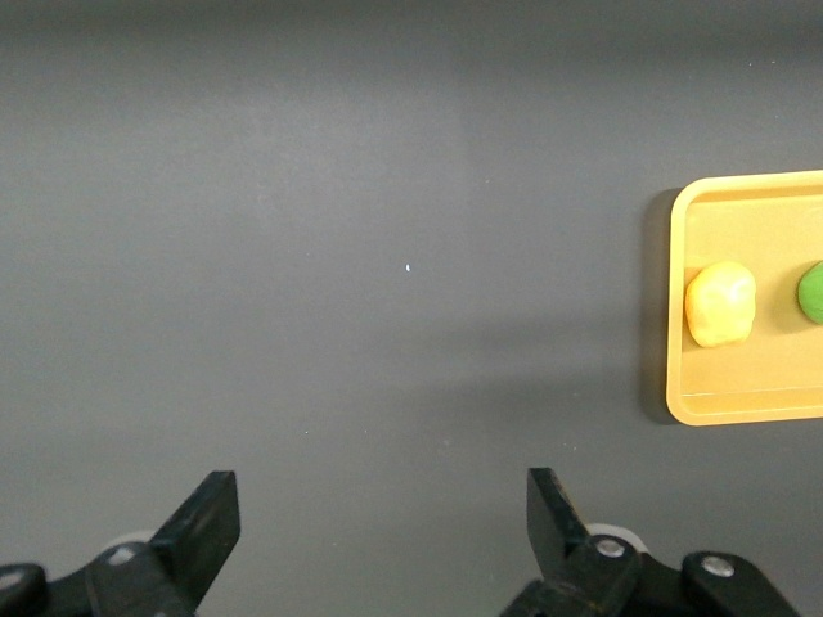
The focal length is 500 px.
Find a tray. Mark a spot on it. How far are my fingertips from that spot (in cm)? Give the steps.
Where the fingertips would meet: at (384, 502), depth ~ 16.4 cm
Tray: at (761, 221), depth ~ 52.5 cm
Forward = object depth - fingertip depth = 52.5 - 16.4 = 36.1 cm
Right of the fingertips ~ 37.9 cm
Down from the fingertips ~ -16.1 cm
Total distance = sqrt(forward**2 + right**2 + down**2) = sqrt(36.1**2 + 37.9**2 + (-16.1)**2) = 54.8 cm
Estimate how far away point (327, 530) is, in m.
0.592
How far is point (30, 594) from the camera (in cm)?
9.5
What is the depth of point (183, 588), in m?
0.117
